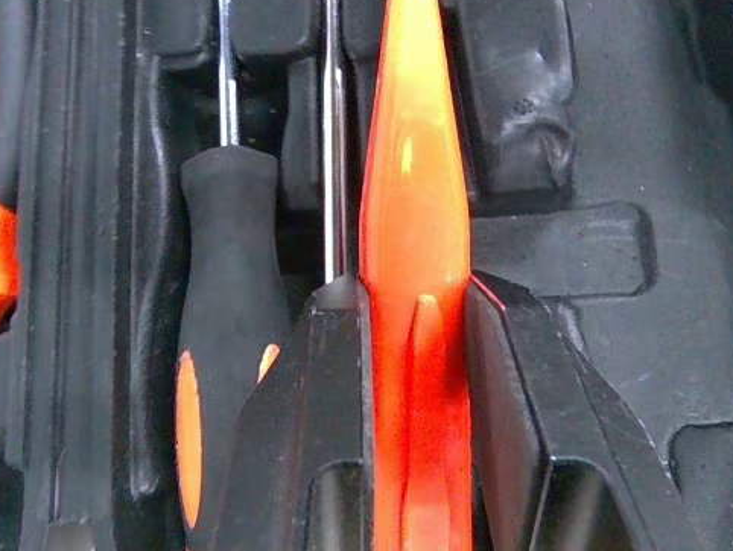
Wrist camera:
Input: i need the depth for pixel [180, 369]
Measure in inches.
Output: 4.3 in
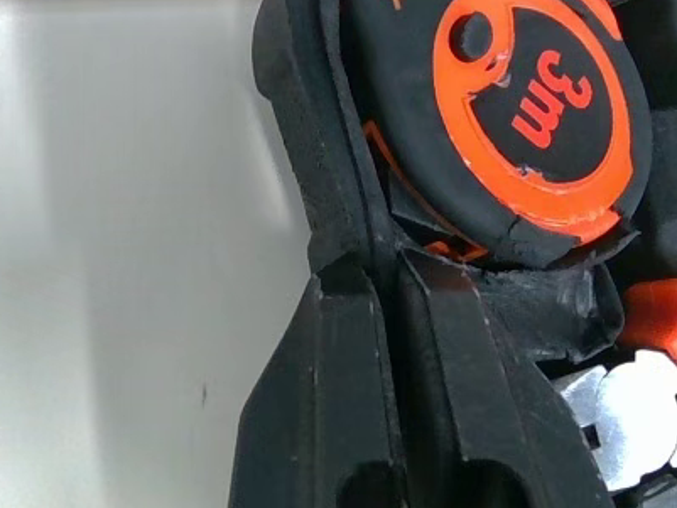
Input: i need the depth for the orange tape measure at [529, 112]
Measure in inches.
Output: 4.1 in
